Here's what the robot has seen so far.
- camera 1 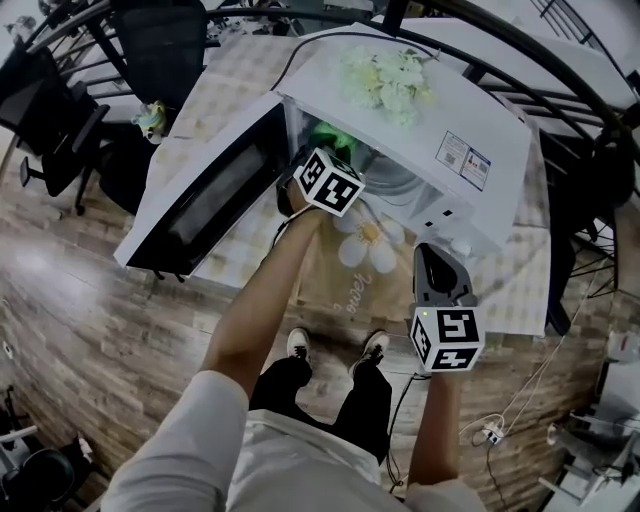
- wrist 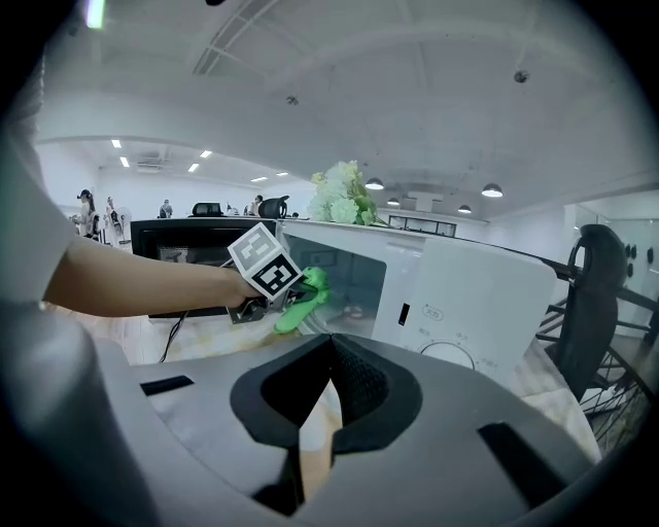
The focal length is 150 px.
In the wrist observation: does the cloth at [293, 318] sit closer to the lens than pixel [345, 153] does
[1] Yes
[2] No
1
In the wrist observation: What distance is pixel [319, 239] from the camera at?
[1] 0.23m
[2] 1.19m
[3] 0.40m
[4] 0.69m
1
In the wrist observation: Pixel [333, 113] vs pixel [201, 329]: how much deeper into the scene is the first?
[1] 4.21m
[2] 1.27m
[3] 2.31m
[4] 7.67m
3
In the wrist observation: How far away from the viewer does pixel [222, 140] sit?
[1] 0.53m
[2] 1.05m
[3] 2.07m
3
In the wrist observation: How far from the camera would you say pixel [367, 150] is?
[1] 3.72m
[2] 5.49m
1
